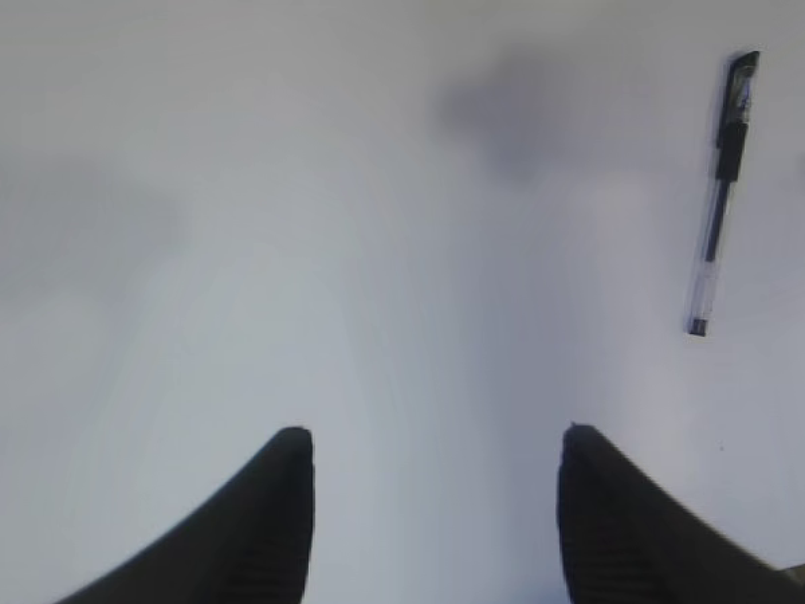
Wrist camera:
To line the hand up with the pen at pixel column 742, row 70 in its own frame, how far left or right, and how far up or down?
16.1 cm to the right; 6.0 cm up
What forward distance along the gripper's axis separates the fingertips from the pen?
Roughly 26.8 cm
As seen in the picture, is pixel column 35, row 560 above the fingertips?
No
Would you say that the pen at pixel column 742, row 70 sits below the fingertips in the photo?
No
